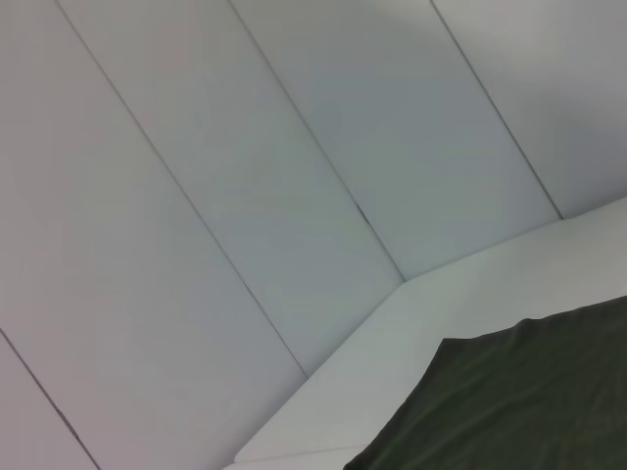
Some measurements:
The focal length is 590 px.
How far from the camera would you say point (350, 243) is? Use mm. Roughly 1235 millimetres.
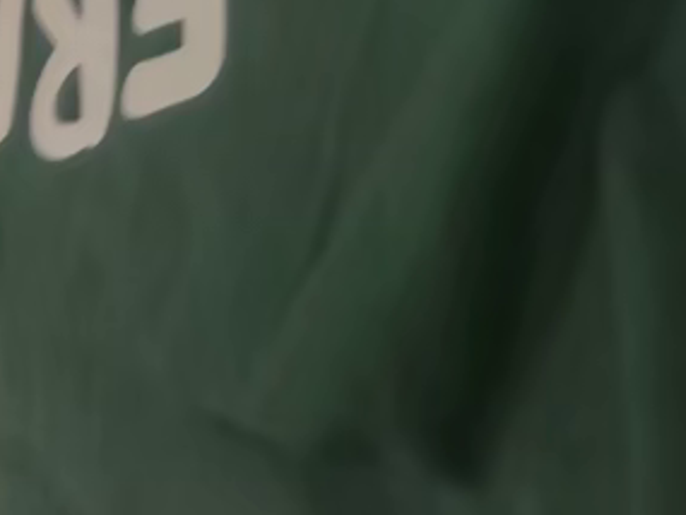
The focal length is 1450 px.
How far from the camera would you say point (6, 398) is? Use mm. Roughly 345 millimetres.
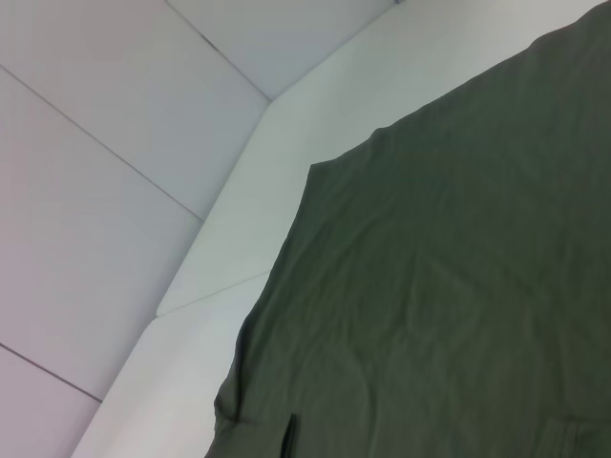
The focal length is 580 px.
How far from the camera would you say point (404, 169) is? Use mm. Roughly 625 millimetres.
